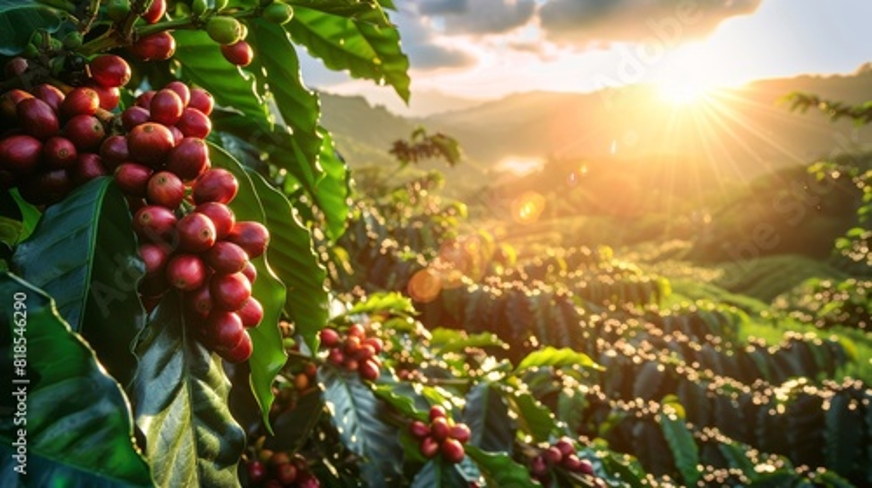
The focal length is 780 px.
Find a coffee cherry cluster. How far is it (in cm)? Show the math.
Pixel: (189, 218)
Endpoints: (150, 93), (238, 361)
Size in pixels = sqrt((238 - 150)^2 + (361 - 93)^2) = 282 px
Physical size ≈ 9.0 cm
Distance = focal length * physical size / size in pixels = 780 * 9.0 / 282 = 24.9 cm
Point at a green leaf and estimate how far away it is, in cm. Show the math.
Pixel: (265, 281)
Endpoints: (231, 155), (265, 424)
Size in pixels = sqrt((265 - 231)^2 + (424 - 155)^2) = 271 px
Physical size ≈ 10.0 cm
Distance = focal length * physical size / size in pixels = 780 * 10.0 / 271 = 28.8 cm
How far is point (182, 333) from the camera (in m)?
0.26
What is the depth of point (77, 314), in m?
0.23
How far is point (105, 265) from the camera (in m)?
0.24
